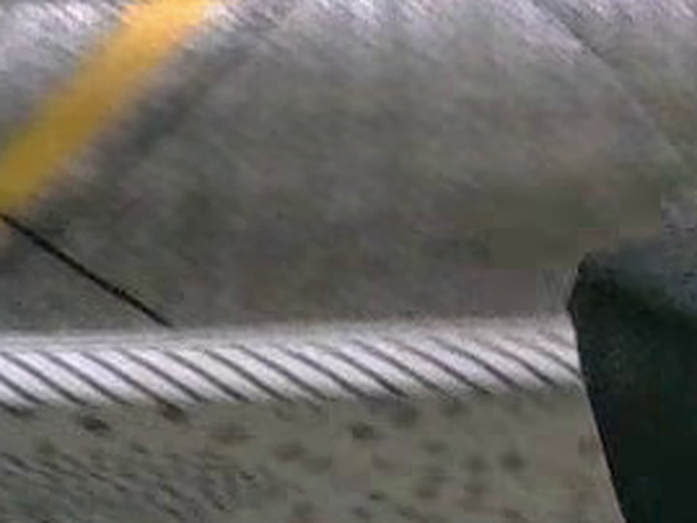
Q: Give the depth of the spot at pixel [563, 122] relative to the camera. I need it in mm.
A: Relative to the camera, the spot at pixel [563, 122] sits at a depth of 167 millimeters.
Q: depth from camera for the spot at pixel [421, 29]
I need it in mm.
A: The estimated depth of the spot at pixel [421, 29] from the camera is 157 millimeters.
Q: Check whether the distance from the camera to the spot at pixel [309, 283] is below 400 millimeters.
A: Yes.
Q: what depth is the spot at pixel [73, 154] at
I need it in mm.
A: The estimated depth of the spot at pixel [73, 154] from the camera is 151 millimeters.
Q: The spot at pixel [418, 9] is how far from the camera? I need it in mm.
A: The camera sees the spot at pixel [418, 9] at a depth of 156 millimeters.
Q: the depth at the spot at pixel [439, 226]? I need it in mm.
A: The spot at pixel [439, 226] has a depth from the camera of 173 millimeters.
Q: Work out how far the spot at pixel [211, 143] is from the spot at pixel [418, 9]. I need it in mm.
A: The distance of the spot at pixel [211, 143] from the spot at pixel [418, 9] is about 36 millimeters.
